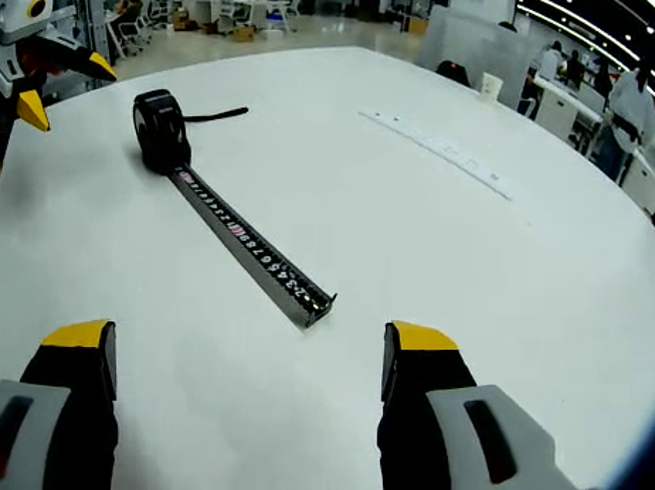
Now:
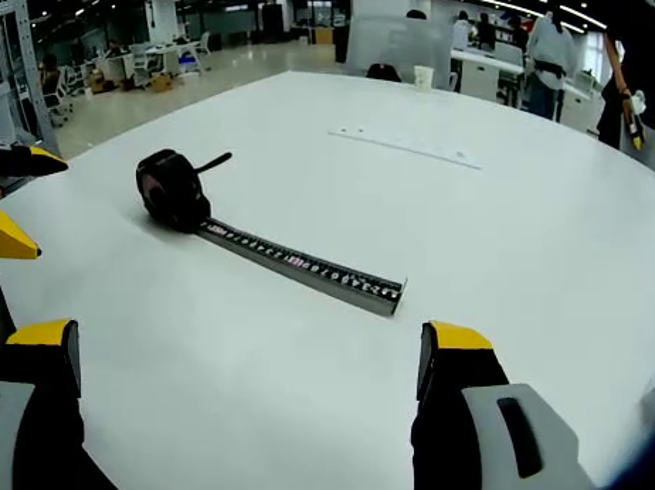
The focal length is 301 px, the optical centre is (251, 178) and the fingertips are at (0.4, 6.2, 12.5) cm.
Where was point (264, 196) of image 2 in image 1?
[254, 157]
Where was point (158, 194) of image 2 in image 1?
[142, 130]
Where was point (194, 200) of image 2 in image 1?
[174, 144]
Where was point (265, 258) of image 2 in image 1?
[213, 217]
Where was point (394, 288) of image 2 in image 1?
[320, 298]
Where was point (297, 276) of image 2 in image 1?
[230, 245]
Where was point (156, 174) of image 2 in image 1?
[143, 111]
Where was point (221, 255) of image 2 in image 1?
[178, 202]
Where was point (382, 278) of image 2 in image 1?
[313, 282]
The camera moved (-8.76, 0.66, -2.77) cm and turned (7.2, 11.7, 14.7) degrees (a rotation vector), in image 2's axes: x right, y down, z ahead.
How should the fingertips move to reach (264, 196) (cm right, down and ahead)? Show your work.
Same point in image 1: (254, 157)
Lens distortion: small
With the camera's turn undone = (254, 157) rotated by (-7.2, -11.7, -14.7) degrees = (192, 202)
Parallax in x = 192 - 264 = -72 px
Pixels from centre = 192 - 251 = -59 px
Depth = (focal length * move right - pixels from centre * move ahead) / parallax = (301 * (-8.76) - (-59) * (-2.77)) / (-72) = (-2636.76 - 163.43) / (-72) = -2800.19 / (-72) = 38.9 cm
Right of the camera = (x - centre x) * depth / focal length = (264 - 251) * 38.9 / 301 = 1.7 cm
Down from the camera = (y - centre y) * depth / focal length = (196 - 178) * 38.9 / 301 = 2.3 cm
Offset = (right, down, depth) - fingertips = (1.7, 2.3, 38.9) - (0.4, 6.2, 12.5) = (1.3, -3.9, 26.4) cm
Between the fingers? no
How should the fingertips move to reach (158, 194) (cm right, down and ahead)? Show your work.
Same point in image 1: (142, 130)
Lens distortion: small
With the camera's turn undone = (142, 130) rotated by (-7.2, -11.7, -14.7) degrees = (63, 205)
Parallax in x = 63 - 158 = -95 px
Pixels from centre = 63 - 251 = -188 px
Depth = (focal length * move right - pixels from centre * move ahead) / parallax = (301 * (-8.76) - (-188) * (-2.77)) / (-95) = (-2636.76 - 520.76) / (-95) = -3157.52 / (-95) = 33.2 cm
Right of the camera ~ -10.8 cm
Down from the camera ~ 1.9 cm
Offset = (right, down, depth) - fingertips = (-10.8, 1.9, 33.2) - (0.4, 6.2, 12.5) = (-11.2, -4.3, 20.7) cm
Between the fingers? no
